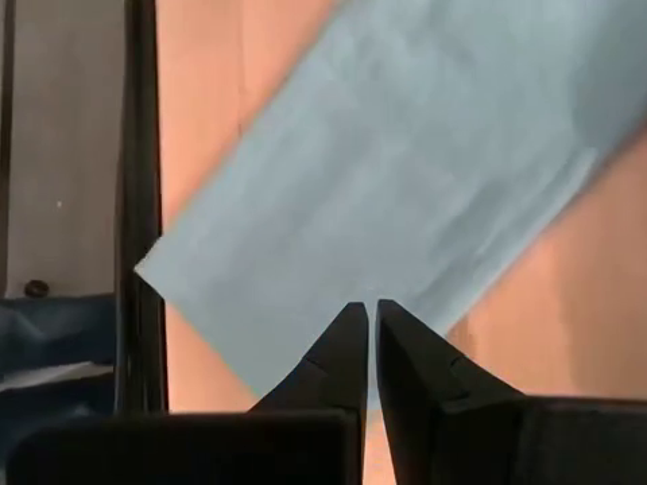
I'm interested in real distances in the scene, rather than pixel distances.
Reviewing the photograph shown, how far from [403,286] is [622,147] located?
7.7cm

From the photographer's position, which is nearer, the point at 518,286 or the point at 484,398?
the point at 484,398

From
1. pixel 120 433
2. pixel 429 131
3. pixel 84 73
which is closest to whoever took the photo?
pixel 120 433

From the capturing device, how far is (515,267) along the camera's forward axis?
0.135 m

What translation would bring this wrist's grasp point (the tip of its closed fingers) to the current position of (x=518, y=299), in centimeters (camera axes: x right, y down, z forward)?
(4.8, -0.1, 2.4)

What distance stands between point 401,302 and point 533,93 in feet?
0.261

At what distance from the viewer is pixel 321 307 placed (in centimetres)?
15.8

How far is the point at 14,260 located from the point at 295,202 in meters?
1.462

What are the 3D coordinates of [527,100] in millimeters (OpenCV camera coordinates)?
(65, -45, 139)

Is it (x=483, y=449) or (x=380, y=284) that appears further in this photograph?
(x=380, y=284)

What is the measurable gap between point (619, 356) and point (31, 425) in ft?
2.411

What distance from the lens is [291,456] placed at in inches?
1.37

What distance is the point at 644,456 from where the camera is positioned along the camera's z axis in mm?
35

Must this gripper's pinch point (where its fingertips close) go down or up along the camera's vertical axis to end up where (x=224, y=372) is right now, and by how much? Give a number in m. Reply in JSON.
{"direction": "down", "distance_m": 0.032}

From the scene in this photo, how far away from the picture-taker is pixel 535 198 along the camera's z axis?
0.135 metres

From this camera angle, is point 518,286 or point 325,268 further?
point 325,268

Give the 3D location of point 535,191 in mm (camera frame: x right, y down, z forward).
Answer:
(66, -16, 135)

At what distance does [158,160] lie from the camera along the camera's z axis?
0.198m

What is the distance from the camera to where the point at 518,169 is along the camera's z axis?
138 mm

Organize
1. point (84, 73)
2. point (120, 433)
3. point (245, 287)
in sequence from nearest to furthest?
1. point (120, 433)
2. point (245, 287)
3. point (84, 73)

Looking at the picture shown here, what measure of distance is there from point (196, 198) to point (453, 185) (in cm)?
10.6

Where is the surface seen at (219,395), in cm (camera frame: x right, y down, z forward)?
(-4.0, 5.9, 16.9)

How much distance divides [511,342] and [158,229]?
147mm

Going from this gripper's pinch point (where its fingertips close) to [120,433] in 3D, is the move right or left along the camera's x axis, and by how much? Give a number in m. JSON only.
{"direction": "left", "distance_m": 0.027}

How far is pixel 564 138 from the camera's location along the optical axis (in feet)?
0.436

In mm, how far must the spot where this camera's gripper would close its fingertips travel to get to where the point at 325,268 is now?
53

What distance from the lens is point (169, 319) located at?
183 millimetres
